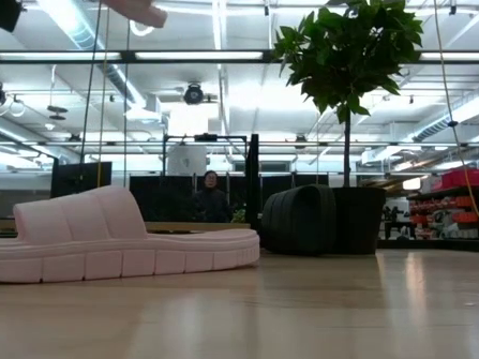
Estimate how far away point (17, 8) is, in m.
0.371
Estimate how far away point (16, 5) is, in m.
0.370
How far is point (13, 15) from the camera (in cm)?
37.2
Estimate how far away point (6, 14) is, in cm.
36.7
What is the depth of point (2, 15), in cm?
36.5
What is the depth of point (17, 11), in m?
0.373
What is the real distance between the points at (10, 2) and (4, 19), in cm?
1.8
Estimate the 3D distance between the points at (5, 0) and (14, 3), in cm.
0.8
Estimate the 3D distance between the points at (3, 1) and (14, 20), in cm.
1.9
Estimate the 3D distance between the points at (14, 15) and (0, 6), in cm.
1.4
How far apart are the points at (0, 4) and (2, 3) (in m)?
0.002
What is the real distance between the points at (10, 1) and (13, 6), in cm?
0.5
